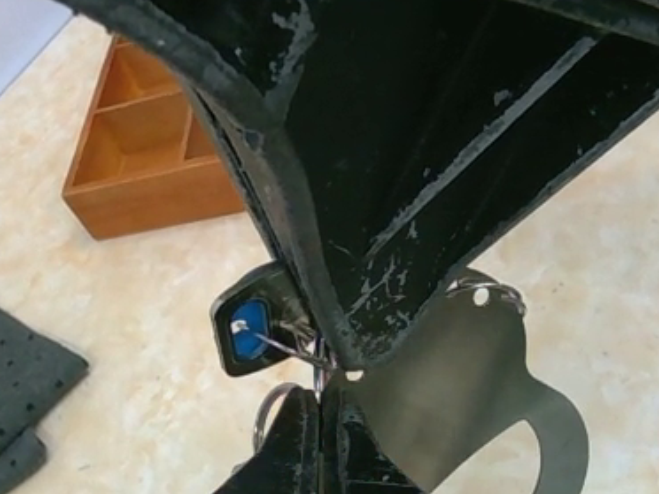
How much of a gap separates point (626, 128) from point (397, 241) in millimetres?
37

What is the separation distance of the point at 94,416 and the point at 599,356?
29.0 cm

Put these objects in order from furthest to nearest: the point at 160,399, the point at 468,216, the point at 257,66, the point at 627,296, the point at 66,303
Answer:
the point at 66,303, the point at 160,399, the point at 627,296, the point at 468,216, the point at 257,66

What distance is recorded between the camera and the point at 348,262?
0.390 feet

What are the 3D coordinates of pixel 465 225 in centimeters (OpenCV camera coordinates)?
(2.3, -0.3, 13.0)

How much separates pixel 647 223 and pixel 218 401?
0.262 m

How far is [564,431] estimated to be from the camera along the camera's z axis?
14.35 inches

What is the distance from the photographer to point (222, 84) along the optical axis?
7.0cm

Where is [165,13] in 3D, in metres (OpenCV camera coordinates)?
(-0.013, -0.019, 0.063)

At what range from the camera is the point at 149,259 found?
1.739ft

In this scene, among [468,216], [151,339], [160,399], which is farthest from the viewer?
[151,339]

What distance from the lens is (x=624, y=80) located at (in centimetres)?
10.9

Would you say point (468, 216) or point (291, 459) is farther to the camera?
point (468, 216)

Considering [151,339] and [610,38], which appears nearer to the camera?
[610,38]

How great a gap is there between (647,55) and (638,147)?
394 millimetres

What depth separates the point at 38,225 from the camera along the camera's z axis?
1.941ft

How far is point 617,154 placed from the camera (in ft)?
1.550

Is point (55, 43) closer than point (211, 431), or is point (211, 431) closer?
point (211, 431)

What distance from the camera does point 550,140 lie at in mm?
118

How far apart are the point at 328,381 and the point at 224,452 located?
284 mm

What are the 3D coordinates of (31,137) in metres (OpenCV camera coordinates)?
(-0.263, -0.096, 0.682)

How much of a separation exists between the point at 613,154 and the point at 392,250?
390 millimetres

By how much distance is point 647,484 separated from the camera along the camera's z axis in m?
0.337
